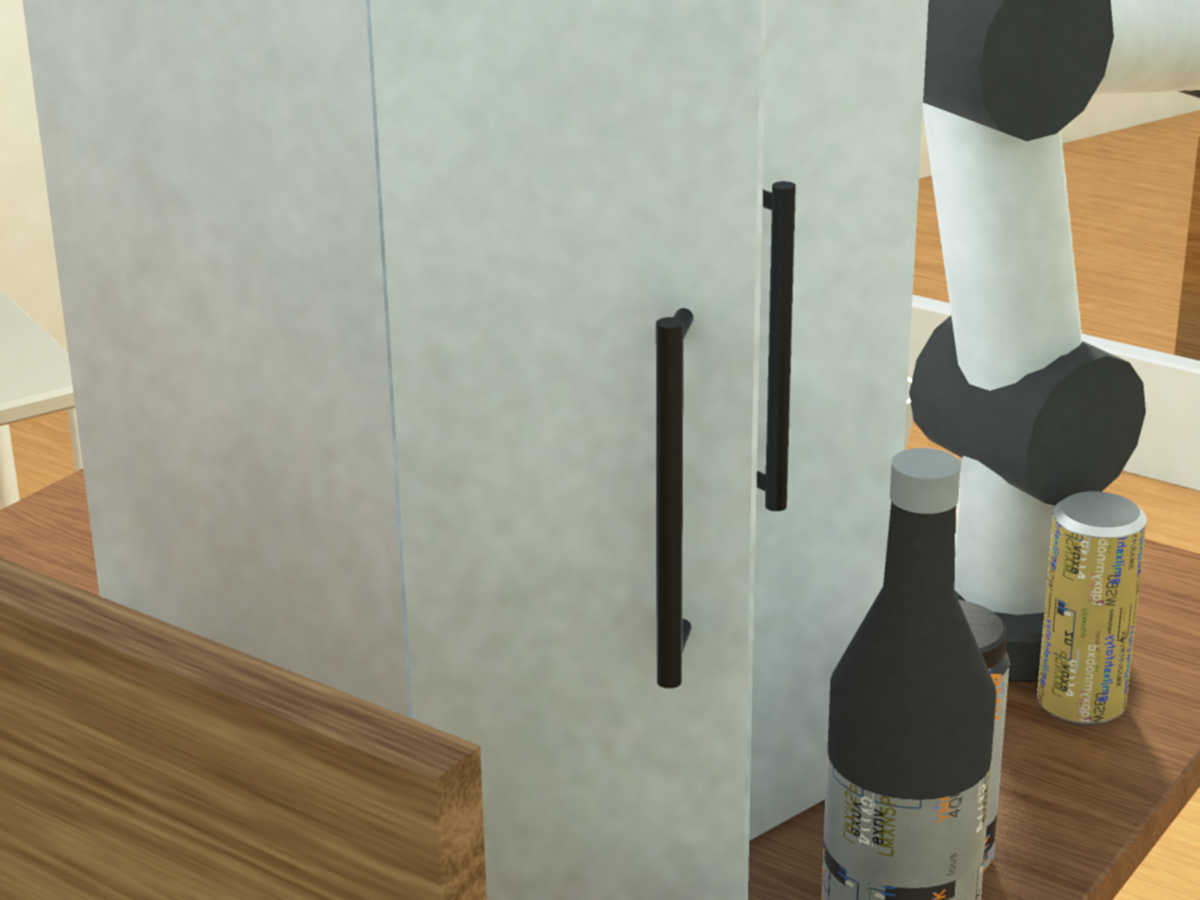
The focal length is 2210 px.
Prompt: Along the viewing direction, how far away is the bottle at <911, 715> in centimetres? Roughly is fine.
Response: 98 cm

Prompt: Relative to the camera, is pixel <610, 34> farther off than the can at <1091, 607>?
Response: nope

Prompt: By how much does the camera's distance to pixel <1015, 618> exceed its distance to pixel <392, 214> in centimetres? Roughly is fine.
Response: 45 cm

